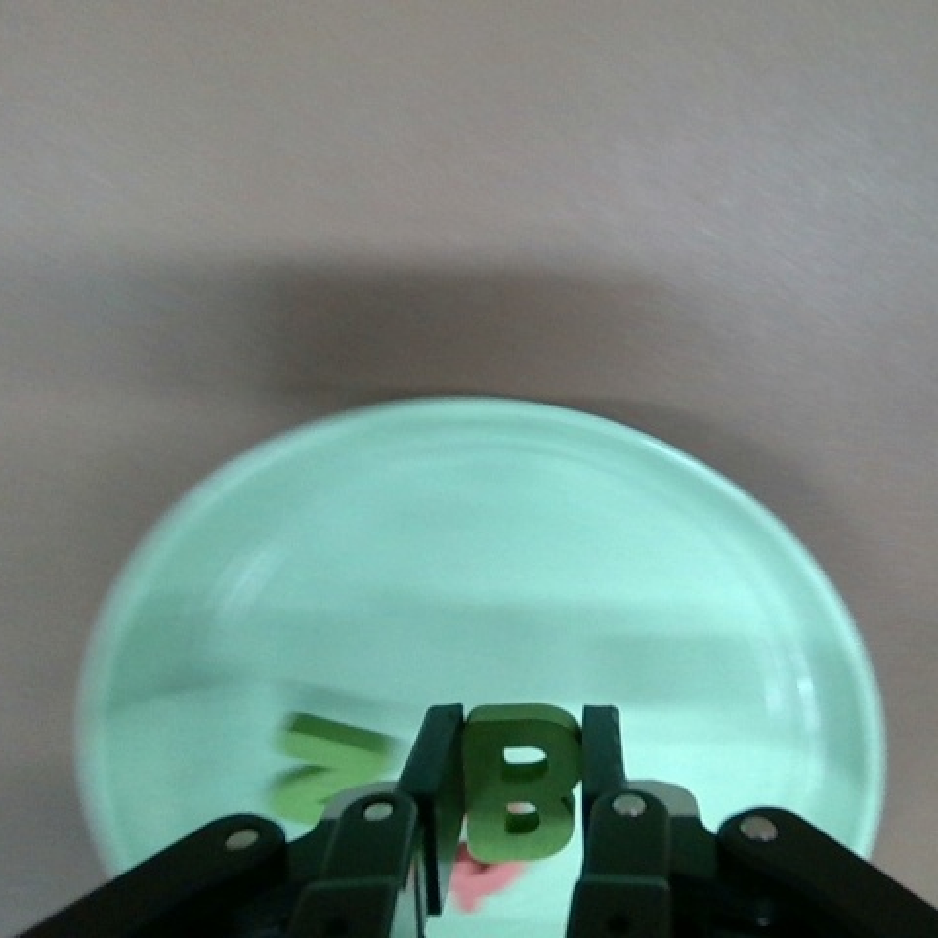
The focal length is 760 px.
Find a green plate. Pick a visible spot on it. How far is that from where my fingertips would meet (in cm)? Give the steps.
Where the fingertips would meet: pixel (521, 747), depth: about 16.4 cm
Green plate: pixel (391, 561), depth: about 19.4 cm
Ahead = object depth - fingertip depth = 19.4 - 16.4 = 3.0 cm
Right of the fingertips: about -3.5 cm
Down from the fingertips: about -3.7 cm
Straight-line distance = sqrt(ahead^2 + right^2 + down^2) = sqrt(3.0^2 + (-3.5)^2 + (-3.7)^2) = 5.9 cm
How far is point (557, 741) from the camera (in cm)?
14.6
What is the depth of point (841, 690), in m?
0.182
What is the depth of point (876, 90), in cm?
17.0
